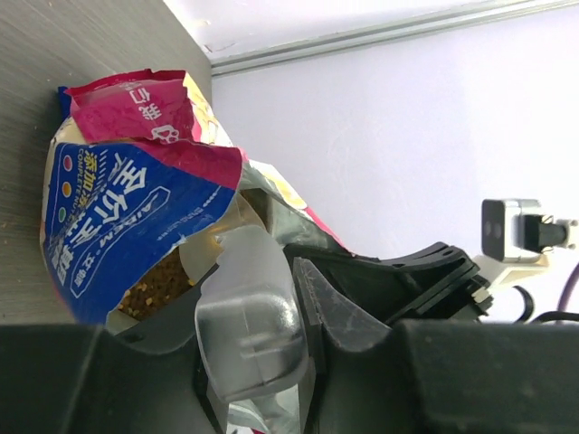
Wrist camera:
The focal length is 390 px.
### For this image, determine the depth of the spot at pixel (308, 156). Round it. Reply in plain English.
Its depth is about 32 inches.

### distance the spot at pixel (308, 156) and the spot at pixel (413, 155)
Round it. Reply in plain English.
approx 8 inches

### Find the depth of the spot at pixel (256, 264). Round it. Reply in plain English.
Estimated at 4 inches.

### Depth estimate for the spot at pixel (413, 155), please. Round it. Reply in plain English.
Around 30 inches.

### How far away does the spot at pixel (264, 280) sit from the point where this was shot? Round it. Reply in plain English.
4 inches, roughly.

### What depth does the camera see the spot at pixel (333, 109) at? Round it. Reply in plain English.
32 inches or so.

